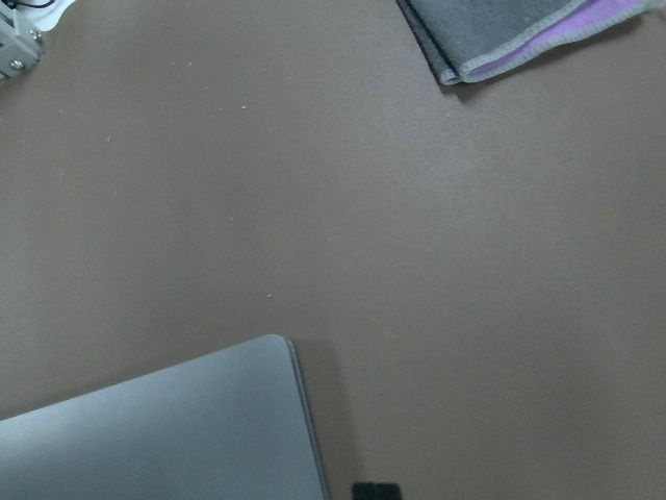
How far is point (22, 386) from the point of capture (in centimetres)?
29.6

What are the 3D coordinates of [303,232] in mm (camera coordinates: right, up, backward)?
(-18, 9, -278)

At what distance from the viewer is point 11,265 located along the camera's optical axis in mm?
324

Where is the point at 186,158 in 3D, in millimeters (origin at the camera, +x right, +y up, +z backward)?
(-95, 58, -311)

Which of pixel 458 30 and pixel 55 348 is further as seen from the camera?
pixel 55 348

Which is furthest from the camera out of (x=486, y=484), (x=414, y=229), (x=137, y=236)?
(x=137, y=236)

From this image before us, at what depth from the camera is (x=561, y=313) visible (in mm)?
234

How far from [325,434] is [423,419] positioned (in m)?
0.05

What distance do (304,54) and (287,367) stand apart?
196mm

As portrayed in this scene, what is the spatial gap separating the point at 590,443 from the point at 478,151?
154 millimetres

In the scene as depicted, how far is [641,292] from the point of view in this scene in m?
0.23

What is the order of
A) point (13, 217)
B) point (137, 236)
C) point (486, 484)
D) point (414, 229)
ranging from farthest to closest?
point (13, 217), point (137, 236), point (414, 229), point (486, 484)

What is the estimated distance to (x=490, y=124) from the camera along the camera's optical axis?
0.27 m

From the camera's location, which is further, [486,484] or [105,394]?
[105,394]

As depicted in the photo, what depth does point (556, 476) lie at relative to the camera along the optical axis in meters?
0.22

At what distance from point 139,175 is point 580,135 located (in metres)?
0.27

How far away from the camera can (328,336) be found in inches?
10.15

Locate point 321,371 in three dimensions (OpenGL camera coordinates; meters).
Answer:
(-0.007, -0.065, -0.254)

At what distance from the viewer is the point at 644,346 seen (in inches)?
8.71

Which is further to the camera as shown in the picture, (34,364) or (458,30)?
(34,364)

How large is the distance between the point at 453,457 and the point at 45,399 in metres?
0.24

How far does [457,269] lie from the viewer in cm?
25.1

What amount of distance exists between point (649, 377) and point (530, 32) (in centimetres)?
18.6
